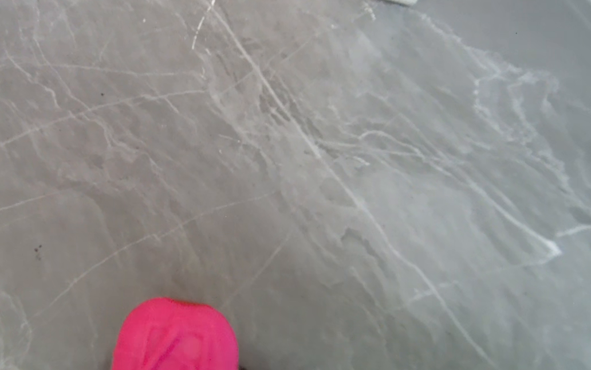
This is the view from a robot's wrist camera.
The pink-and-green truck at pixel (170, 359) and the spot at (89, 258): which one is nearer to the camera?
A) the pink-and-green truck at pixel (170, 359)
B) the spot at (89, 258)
A) the pink-and-green truck at pixel (170, 359)

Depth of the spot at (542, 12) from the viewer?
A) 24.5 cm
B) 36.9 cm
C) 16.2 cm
C) 16.2 cm

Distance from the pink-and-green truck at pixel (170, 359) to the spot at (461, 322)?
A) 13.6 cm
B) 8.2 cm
B) 8.2 cm

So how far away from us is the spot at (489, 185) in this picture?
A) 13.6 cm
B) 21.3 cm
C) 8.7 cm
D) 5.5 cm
A) 13.6 cm

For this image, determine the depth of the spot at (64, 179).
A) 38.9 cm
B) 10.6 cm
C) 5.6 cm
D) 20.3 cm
B) 10.6 cm

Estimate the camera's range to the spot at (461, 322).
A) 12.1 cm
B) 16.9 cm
A) 12.1 cm

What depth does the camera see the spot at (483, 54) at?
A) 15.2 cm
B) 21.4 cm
A) 15.2 cm

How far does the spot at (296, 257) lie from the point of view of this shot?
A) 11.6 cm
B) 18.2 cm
A) 11.6 cm

